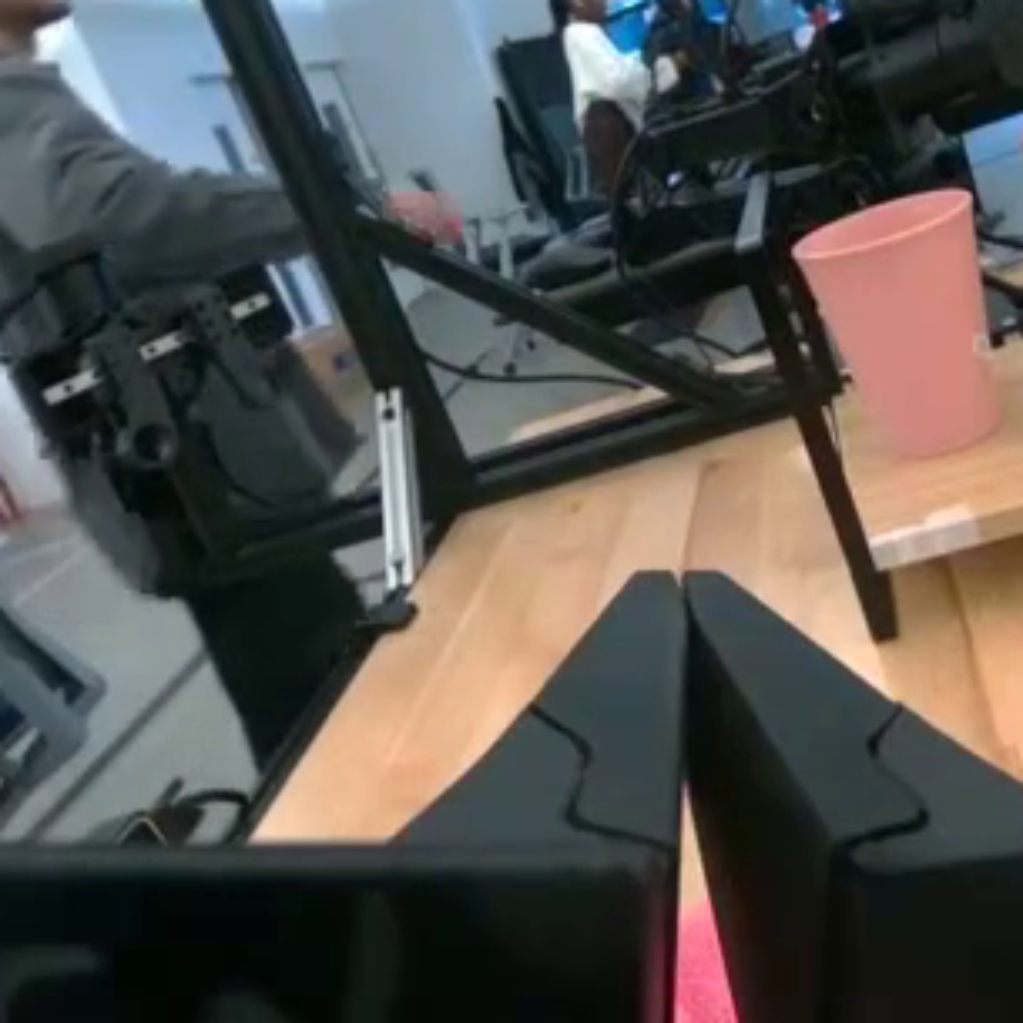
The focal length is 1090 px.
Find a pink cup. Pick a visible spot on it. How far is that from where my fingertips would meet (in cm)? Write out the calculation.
Where the fingertips would meet: pixel (697, 615), depth ≈ 10.9 cm
Pink cup: pixel (890, 256), depth ≈ 46.5 cm
Ahead = object depth − fingertip depth = 46.5 − 10.9 = 35.6 cm
Right of the fingertips ≈ 11.7 cm
Down from the fingertips ≈ -9.3 cm
Distance = √(ahead² + right² + down²) = √(35.6² + 11.7² + (-9.3)²) = 38.6 cm
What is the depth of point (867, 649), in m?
0.46
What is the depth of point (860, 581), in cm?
45.4
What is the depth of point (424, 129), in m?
4.70
